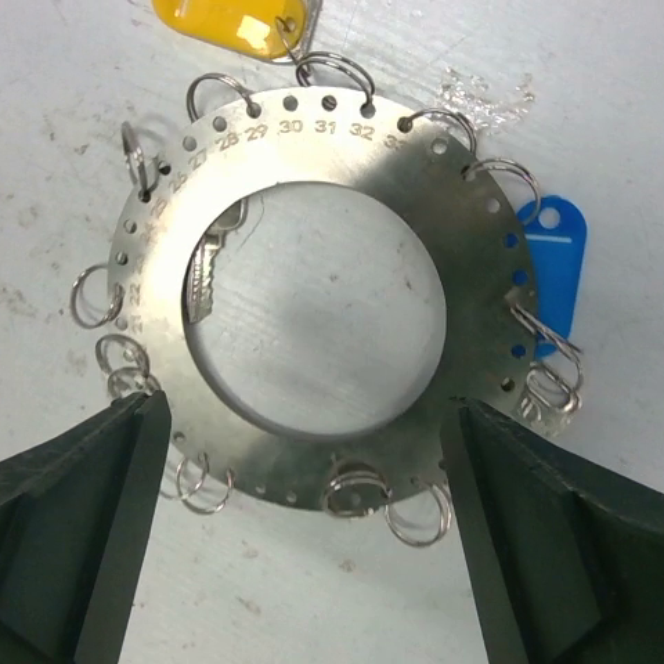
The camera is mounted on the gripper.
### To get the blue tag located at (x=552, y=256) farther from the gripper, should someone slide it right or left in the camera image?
right

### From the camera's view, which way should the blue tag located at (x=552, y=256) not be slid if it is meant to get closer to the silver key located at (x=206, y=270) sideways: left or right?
right

